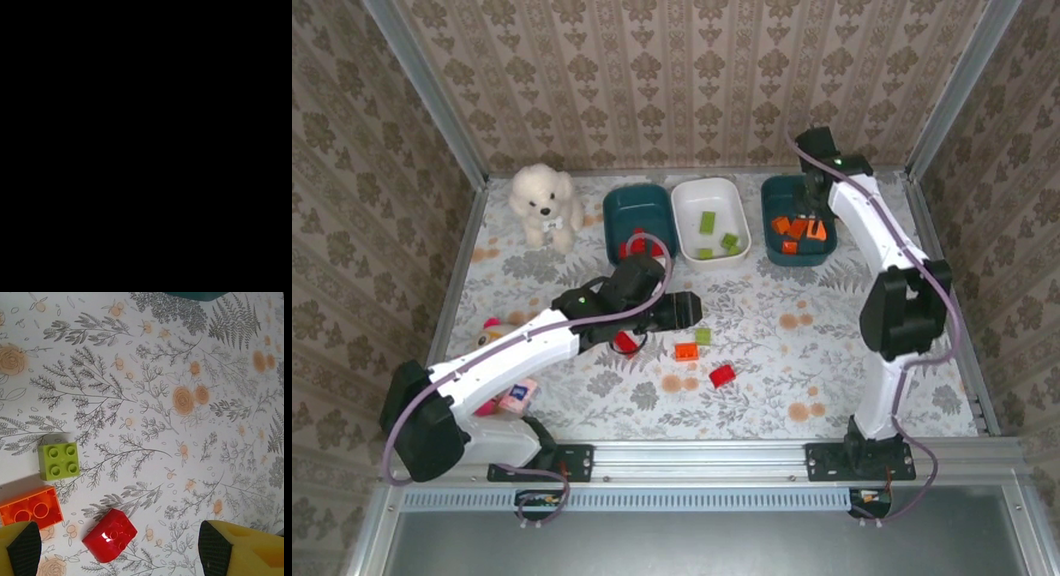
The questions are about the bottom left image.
Operator: Need to align with the red brick @ <110, 534>: what's my horizontal and vertical correction?
A: 0.006 m left; 0.122 m up
B: 0.006 m left; 0.122 m down
Robot: B: 0.006 m left; 0.122 m down
Operator: Along the tool's pointing axis, how far past the tip is the lime green brick @ <58, 460>?
A: 0.030 m
B: 0.267 m
C: 0.129 m
D: 0.062 m
Robot: C: 0.129 m
Operator: Does the hand's line of travel pass the lime green brick @ <58, 460> at a distance of 0.04 m or less?
A: No
B: Yes
Robot: A: No
Operator: The orange brick @ <30, 508> within 0.08 m of the fingers' ends?
A: No
B: Yes
Robot: A: No
